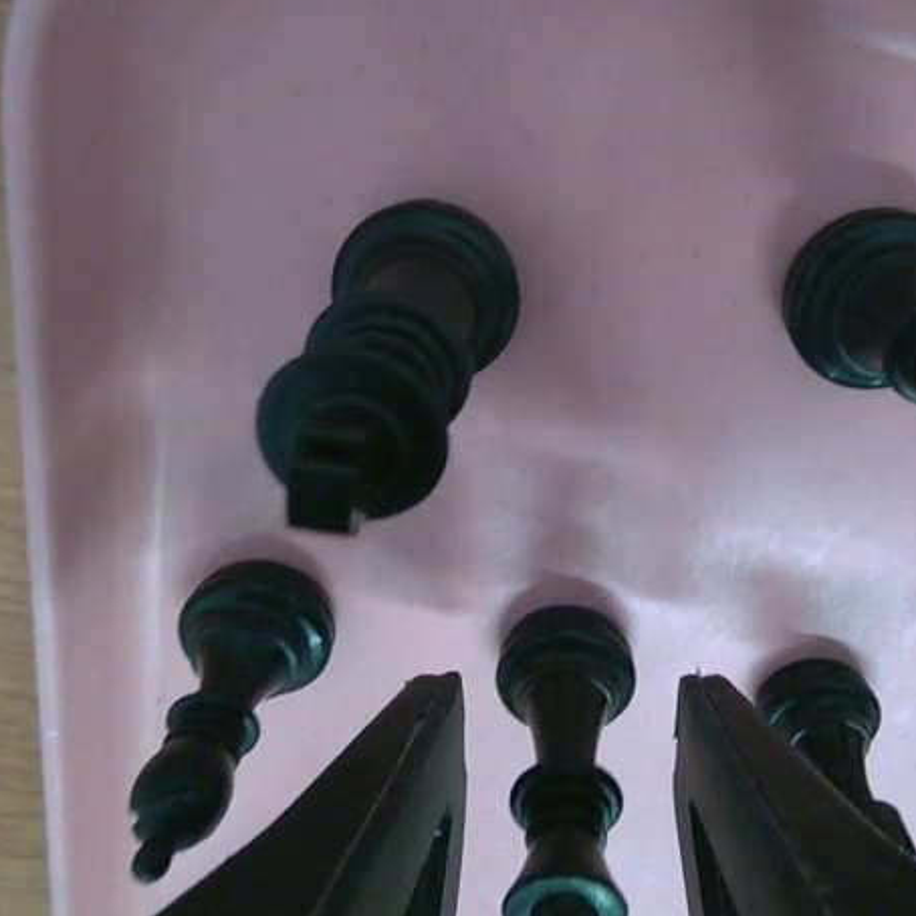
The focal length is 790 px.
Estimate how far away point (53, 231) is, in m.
0.074
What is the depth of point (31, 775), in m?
0.124
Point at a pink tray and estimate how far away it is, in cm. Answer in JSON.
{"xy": [652, 118], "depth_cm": 7.9}
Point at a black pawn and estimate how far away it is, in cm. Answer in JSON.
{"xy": [259, 618], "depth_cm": 9.8}
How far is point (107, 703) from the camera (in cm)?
10.7
